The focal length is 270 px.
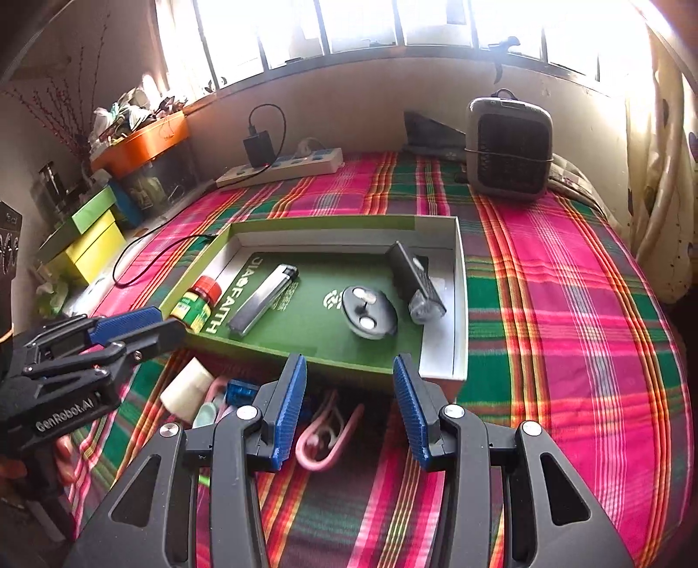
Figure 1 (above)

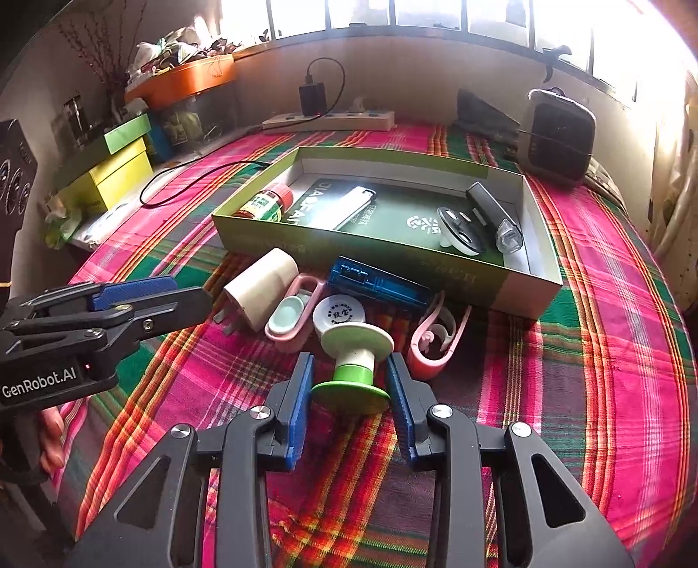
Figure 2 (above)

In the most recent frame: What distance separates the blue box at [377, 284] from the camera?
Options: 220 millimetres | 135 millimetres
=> 135 millimetres
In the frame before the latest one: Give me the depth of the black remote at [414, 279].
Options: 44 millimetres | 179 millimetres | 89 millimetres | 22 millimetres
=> 179 millimetres
